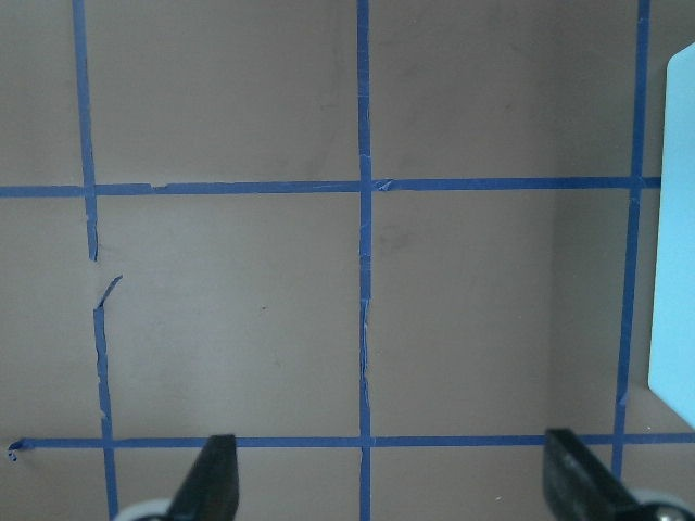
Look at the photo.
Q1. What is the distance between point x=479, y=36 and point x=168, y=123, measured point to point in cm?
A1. Approx. 27.7 centimeters

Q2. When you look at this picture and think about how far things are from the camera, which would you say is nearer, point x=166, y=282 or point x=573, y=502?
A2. Point x=573, y=502

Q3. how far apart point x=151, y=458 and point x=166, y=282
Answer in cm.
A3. Approx. 17.4 centimeters

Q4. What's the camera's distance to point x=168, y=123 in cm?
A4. Approx. 43.8 centimeters

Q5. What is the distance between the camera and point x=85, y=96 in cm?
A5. Approx. 43.5 centimeters

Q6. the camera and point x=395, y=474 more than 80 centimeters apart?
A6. Nope

